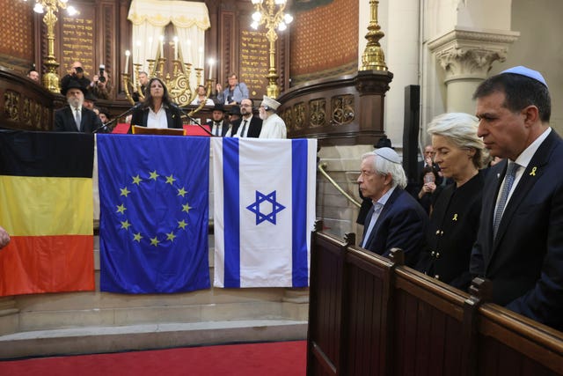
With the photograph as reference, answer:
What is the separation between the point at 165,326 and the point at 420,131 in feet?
16.2

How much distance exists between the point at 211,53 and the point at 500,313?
11.3 meters

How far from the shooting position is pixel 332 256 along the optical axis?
2352 millimetres

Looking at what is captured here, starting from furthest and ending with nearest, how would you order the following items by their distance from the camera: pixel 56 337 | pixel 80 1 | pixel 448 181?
pixel 80 1 > pixel 448 181 > pixel 56 337

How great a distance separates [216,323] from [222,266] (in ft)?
1.60

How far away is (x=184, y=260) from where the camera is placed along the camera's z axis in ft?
12.8

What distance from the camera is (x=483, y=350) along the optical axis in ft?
3.71

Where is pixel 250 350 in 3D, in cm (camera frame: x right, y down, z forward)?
(-25, 130, 362)

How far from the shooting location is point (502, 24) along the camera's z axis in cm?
654

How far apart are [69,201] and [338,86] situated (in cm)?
343

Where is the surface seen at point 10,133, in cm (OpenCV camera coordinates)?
(-210, -42, 353)

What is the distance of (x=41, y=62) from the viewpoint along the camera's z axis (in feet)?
34.5

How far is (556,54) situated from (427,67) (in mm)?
2232

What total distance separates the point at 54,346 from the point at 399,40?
6.24 m

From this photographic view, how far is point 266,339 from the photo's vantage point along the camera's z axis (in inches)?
154

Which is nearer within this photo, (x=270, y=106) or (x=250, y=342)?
(x=250, y=342)

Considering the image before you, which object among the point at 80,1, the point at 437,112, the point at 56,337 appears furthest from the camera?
the point at 80,1

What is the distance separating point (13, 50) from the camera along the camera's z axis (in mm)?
9953

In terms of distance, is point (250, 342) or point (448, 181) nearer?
point (250, 342)

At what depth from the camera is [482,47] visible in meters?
6.53

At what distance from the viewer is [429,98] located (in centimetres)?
707

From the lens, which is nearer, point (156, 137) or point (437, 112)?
point (156, 137)

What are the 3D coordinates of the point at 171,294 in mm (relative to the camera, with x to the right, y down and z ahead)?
(-947, 913, 3904)
